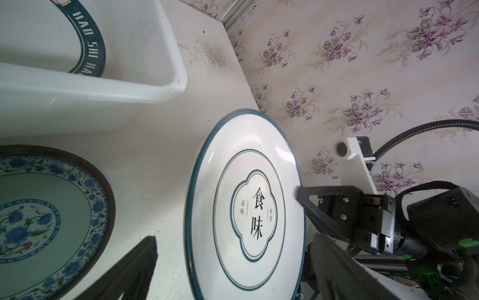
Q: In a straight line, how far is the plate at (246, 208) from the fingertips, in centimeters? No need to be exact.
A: 7 cm.
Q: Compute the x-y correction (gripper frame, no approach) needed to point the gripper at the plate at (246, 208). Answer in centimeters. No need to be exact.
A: Right by 1 cm and down by 4 cm.
